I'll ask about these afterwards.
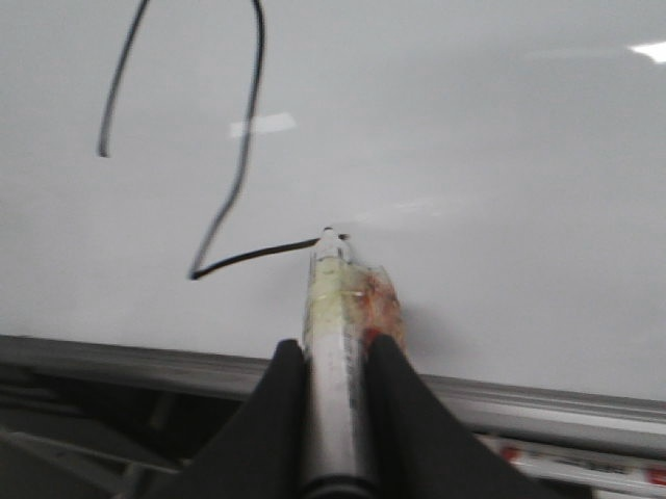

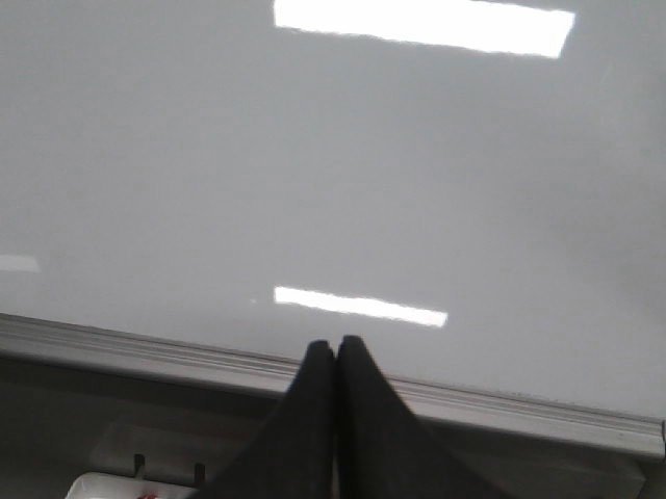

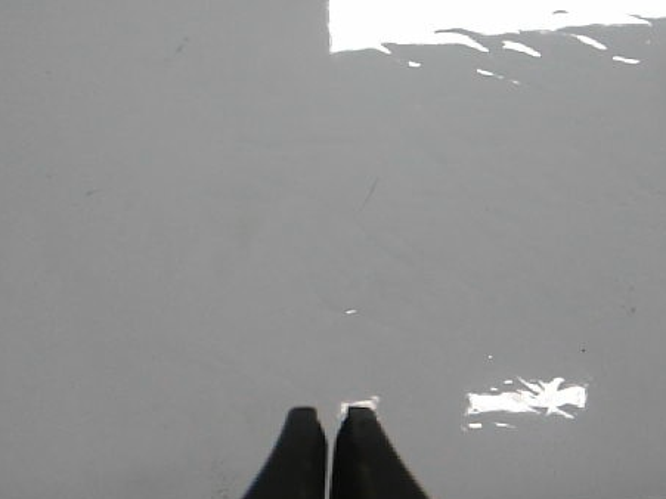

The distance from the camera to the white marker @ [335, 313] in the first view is 118 mm.
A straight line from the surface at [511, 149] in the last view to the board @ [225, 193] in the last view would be 118 mm long.
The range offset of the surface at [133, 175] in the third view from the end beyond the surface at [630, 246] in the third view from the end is 82 mm.
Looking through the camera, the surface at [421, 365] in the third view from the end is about 214 mm away.
